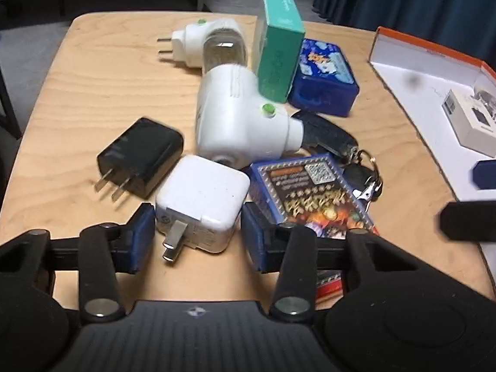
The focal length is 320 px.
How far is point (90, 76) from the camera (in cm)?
27.9
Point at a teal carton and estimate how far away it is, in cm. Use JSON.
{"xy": [280, 31], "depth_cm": 23.2}
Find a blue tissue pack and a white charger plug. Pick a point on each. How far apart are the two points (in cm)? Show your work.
Blue tissue pack: pixel (324, 86), depth: about 25.4 cm
White charger plug: pixel (200, 197), depth: about 15.1 cm
Offset across the image: about 12.6 cm
Depth offset = 25.4 - 15.1 = 10.3 cm
Distance = sqrt(offset across the image^2 + depth offset^2) = sqrt(12.6^2 + 10.3^2) = 16.3 cm
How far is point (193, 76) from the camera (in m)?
0.29
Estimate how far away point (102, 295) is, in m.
0.07
